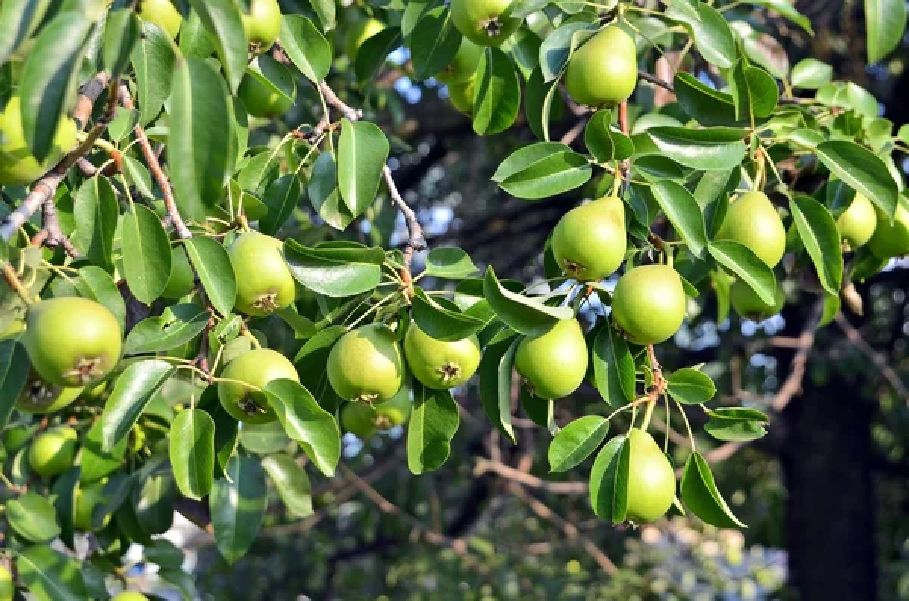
Q: Range to the unripe pear at (649, 479)? A rough figure will do. Say it as you would aloud.
A: ninety-seven centimetres
Q: How much farther than the small green fruit at (71, 341) is the thin twig at (156, 171) from the camera? A rough figure will do. Say it as you would aloud.
A: fourteen centimetres
Q: camera to the spot at (859, 127) distance pls
A rough figure will do. Say it as you would aloud.
A: one hundred twenty-one centimetres
Q: What's the distance to the glossy leaf at (238, 507) from the camera position? A rough figure will do. Say it as you would aloud.
A: one hundred sixteen centimetres
Q: Guess how far the spot at (505, 354) is from the lens. A rough figure will do. Say it as you would aloud.
A: one hundred one centimetres
Q: Does the spot at (761, 239) fall at a range of less than 200 centimetres from the camera? Return a boolean.
A: true
Q: Report the depth value at the spot at (740, 230). A rough figure will do. Say it as you would aloud.
A: one hundred three centimetres
